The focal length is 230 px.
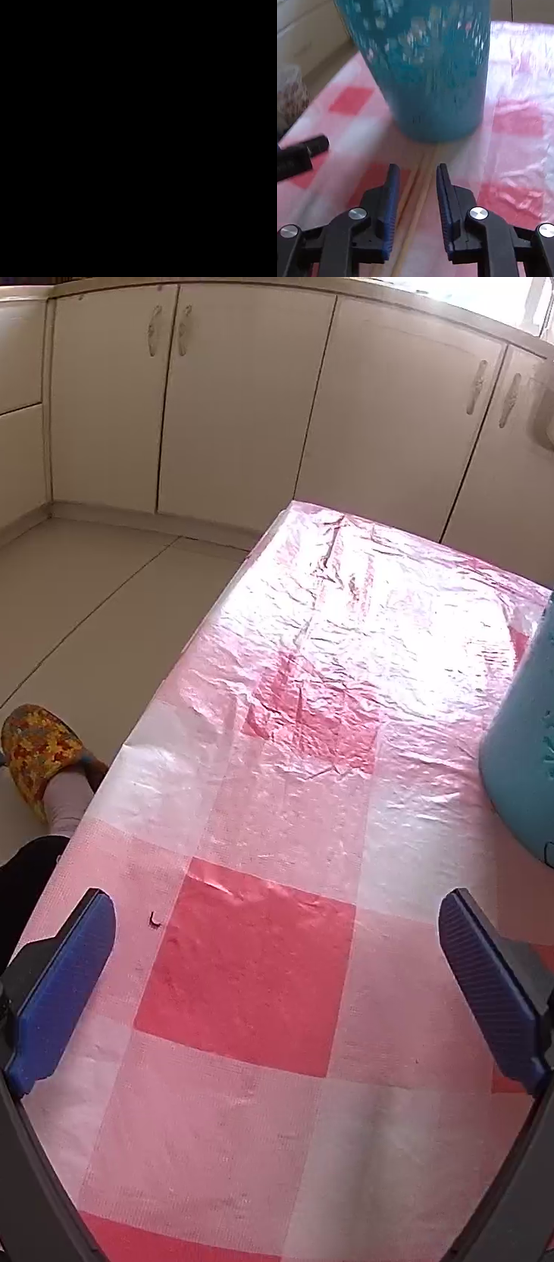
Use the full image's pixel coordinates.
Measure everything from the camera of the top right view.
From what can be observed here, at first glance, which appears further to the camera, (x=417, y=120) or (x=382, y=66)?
(x=417, y=120)

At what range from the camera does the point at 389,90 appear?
0.607 ft

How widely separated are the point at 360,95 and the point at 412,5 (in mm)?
210

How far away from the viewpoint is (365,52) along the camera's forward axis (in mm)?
161

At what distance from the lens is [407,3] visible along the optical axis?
0.370ft

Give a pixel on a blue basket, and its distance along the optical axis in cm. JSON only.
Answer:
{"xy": [425, 47], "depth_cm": 13.8}

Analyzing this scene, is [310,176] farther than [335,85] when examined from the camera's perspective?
No

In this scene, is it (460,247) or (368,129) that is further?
(368,129)

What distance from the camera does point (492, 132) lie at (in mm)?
219

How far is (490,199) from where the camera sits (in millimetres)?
174

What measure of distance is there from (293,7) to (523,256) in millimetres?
1438

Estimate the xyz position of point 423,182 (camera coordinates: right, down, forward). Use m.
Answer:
(0.008, 0.039, 0.200)

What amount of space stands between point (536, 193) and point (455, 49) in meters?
0.132

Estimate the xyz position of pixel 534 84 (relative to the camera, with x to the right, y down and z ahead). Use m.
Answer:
(0.150, -0.064, 0.249)

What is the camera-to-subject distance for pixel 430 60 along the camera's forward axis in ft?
0.481

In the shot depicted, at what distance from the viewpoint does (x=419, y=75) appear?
0.157 m

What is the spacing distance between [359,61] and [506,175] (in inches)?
12.15

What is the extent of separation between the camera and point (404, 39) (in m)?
0.134
